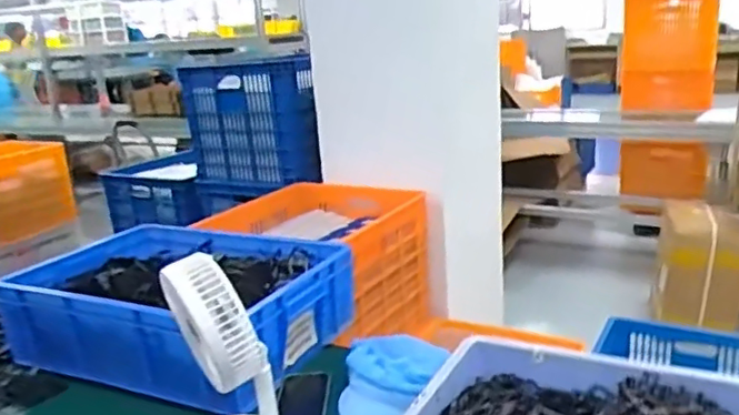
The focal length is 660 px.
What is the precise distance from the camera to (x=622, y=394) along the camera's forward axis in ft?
2.855

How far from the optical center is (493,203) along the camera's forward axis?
224.9cm

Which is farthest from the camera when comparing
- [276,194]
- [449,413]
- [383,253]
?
[276,194]

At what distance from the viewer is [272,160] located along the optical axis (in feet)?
6.877

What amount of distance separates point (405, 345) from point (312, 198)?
100.8 centimetres

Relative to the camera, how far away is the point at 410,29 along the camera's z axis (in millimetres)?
1958

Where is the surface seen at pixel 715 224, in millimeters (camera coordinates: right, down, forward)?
(1283, 63, 2409)

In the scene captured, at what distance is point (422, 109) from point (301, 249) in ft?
3.215

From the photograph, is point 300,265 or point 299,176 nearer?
point 300,265

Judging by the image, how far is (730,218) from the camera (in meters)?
2.399

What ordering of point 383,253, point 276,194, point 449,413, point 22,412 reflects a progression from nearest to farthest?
point 449,413
point 22,412
point 383,253
point 276,194

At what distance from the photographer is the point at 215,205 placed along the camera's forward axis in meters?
2.251

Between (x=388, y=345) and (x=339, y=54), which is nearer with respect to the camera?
(x=388, y=345)

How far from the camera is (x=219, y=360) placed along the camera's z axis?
0.738 m

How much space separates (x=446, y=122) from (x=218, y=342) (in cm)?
146.1

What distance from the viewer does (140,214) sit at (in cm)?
236.9

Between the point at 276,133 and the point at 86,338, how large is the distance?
42.35 inches

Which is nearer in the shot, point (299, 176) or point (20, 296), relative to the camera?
point (20, 296)

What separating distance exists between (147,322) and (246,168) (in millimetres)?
1200

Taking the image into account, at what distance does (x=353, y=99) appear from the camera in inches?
78.10

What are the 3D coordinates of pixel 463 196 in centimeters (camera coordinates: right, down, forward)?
(29.1, -3.3, 203.5)

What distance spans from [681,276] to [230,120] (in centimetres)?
181.6

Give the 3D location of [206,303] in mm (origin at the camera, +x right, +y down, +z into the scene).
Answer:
(-175, 103, 721)
